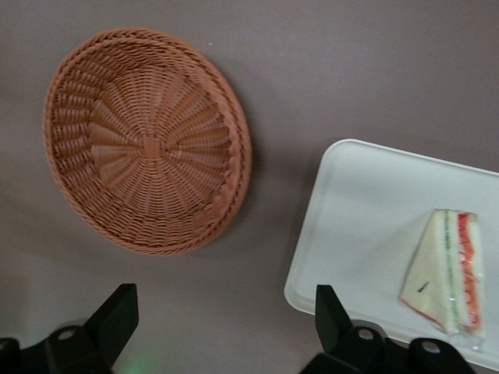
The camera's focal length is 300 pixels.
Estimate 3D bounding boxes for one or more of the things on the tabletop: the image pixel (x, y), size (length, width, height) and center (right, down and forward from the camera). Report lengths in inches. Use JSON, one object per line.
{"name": "brown wicker basket", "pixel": [146, 140], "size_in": [11.0, 11.0, 2.3], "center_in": [-5.2, -2.0, 16.3]}

